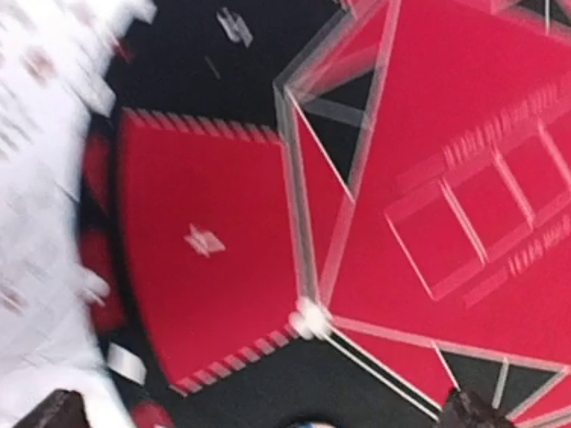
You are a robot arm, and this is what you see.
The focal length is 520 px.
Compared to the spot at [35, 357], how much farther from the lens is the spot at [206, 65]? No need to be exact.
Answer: 4 centimeters.
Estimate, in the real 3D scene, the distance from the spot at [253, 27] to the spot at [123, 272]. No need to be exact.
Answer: My estimate is 15 centimeters.
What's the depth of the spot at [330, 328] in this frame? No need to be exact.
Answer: Around 24 centimeters.
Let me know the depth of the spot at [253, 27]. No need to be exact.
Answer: 27 centimeters from the camera.
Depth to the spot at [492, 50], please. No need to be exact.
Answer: Close to 28 centimeters.
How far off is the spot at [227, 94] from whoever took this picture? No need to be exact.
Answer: About 26 centimeters.
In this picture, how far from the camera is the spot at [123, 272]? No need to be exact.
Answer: I'd estimate 23 centimeters.
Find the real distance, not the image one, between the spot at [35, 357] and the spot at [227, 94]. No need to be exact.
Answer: About 16 centimeters, straight-line.
